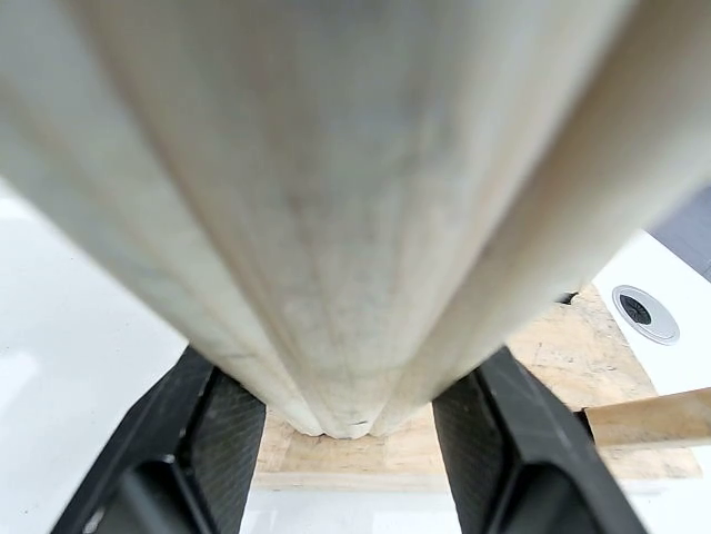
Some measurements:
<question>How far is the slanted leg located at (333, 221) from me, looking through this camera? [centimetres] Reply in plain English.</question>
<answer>From the lens, the slanted leg located at (333, 221) is about 4.0 centimetres away.</answer>
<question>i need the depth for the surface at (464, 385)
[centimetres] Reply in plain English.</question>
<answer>From the viewpoint of this photo, the surface at (464, 385) is 6.5 centimetres away.</answer>
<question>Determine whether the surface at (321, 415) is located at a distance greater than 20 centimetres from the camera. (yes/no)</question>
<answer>No</answer>
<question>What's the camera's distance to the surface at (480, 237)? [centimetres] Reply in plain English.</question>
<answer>Along the camera's viewing axis, the surface at (480, 237) is 4.4 centimetres out.</answer>
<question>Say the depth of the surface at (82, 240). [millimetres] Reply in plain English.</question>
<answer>The surface at (82, 240) lies at roughly 41 millimetres from the camera.</answer>
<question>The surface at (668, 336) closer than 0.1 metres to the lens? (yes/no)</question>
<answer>No</answer>
